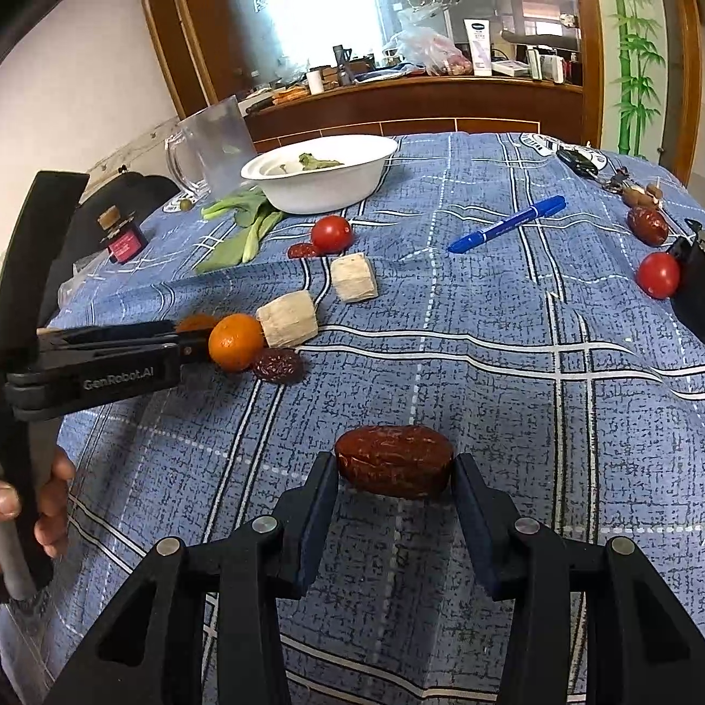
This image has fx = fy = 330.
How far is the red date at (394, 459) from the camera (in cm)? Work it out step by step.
Physical size ≈ 2.6 cm
Opposite edges: (394, 425), (394, 497)
Apparent size = 497 − 425 = 72 px
Distance = focal length × physical size / apparent size = 330 × 2.6 / 72 = 11.9 cm
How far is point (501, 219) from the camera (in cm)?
23.2
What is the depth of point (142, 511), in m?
0.14
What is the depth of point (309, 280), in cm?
22.0
